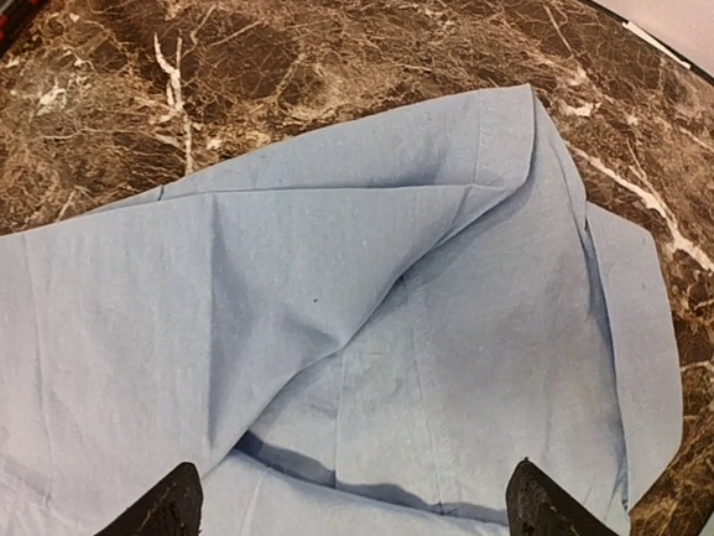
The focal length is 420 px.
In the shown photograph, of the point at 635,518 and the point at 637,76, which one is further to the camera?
the point at 637,76

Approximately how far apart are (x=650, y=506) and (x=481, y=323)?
5.92 inches

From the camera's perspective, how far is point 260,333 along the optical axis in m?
0.191

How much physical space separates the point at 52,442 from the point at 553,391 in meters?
0.262

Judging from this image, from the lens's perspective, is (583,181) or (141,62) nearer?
(583,181)

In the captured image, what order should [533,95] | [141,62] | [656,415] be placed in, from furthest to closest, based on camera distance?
1. [141,62]
2. [533,95]
3. [656,415]

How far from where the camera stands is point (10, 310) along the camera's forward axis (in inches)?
7.90

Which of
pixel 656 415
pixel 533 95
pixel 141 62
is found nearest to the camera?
pixel 656 415

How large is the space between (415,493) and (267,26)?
0.279m

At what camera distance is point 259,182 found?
197mm

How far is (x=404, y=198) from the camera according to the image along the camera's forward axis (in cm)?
18.8

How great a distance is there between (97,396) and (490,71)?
28.5 centimetres

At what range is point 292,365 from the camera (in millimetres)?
186

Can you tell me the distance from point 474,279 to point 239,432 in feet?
0.421

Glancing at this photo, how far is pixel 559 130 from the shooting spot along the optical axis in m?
0.216

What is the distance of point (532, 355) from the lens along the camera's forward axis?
0.186 metres

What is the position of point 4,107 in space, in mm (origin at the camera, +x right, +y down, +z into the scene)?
(-287, -133, 245)

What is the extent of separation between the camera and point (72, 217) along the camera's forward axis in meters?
0.217

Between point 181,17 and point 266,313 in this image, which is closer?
point 266,313

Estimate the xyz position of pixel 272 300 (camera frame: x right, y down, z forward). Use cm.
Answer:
(-3.9, 1.5, 19.4)

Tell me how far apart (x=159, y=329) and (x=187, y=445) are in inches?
2.26

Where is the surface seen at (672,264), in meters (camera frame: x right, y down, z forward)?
(0.181, -0.003, 0.197)

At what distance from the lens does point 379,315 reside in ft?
0.641
